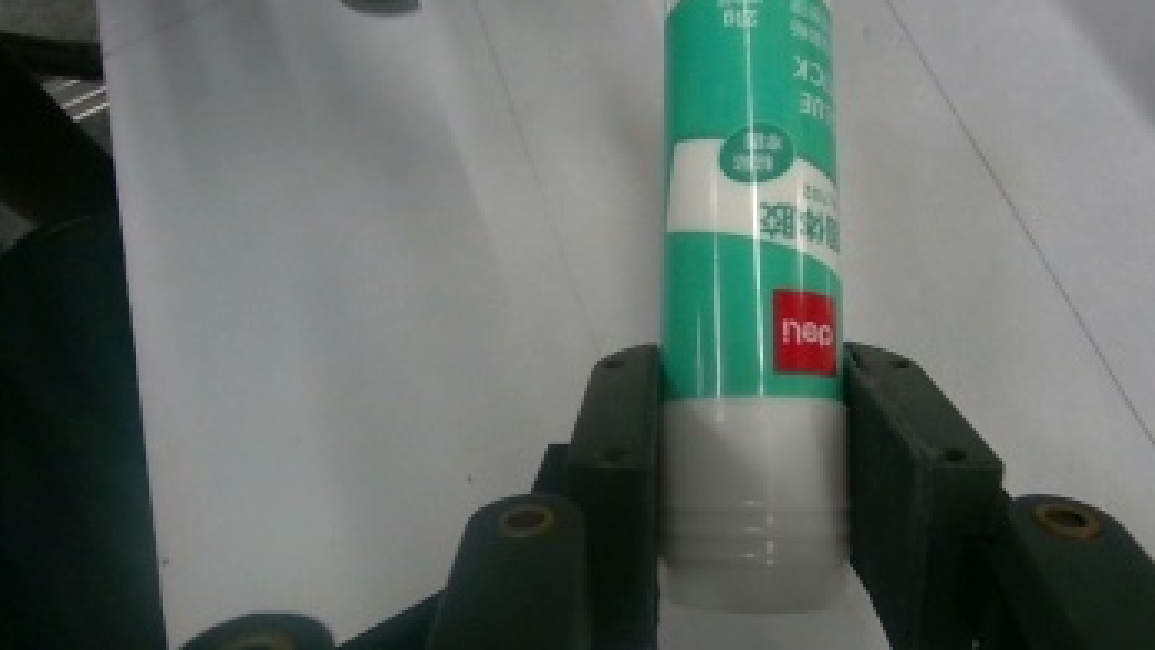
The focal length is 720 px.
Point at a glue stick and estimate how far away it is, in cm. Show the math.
Position in the image: (751, 290)
Edges: (665, 290), (838, 290)
Apparent size = 838 - 665 = 173 px
Actual size ≈ 1.9 cm
Depth = focal length × actual size / apparent size = 720 × 1.9 / 173 = 7.9 cm
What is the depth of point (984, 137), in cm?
15.4
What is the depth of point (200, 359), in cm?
17.1
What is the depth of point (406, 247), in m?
0.170
